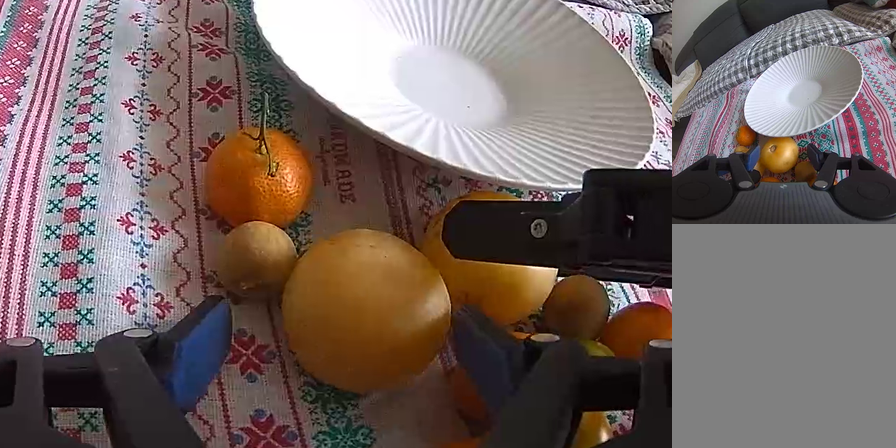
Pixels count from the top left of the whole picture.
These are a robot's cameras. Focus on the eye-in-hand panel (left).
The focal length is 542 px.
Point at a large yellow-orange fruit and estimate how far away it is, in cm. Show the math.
Pixel: (365, 312)
Opposite edges: (292, 270), (438, 354)
Apparent span = √((438 − 292)² + (354 − 270)²) = 168 px
True span ≈ 5.0 cm
Depth = focal length × true span ÷ apparent span = 542 × 5.0 ÷ 168 = 16.1 cm
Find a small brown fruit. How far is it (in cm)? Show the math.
Pixel: (256, 258)
Opposite edges: (238, 297), (274, 225)
Apparent span = √((274 − 238)² + (297 − 225)²) = 80 px
True span ≈ 2.6 cm
Depth = focal length × true span ÷ apparent span = 542 × 2.6 ÷ 80 = 17.6 cm
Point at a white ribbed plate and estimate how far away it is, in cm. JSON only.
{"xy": [451, 67], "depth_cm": 29.2}
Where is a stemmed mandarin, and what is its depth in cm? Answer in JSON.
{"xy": [257, 177], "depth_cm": 17.8}
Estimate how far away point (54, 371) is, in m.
0.085
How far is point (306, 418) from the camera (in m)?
0.152
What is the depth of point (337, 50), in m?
0.255
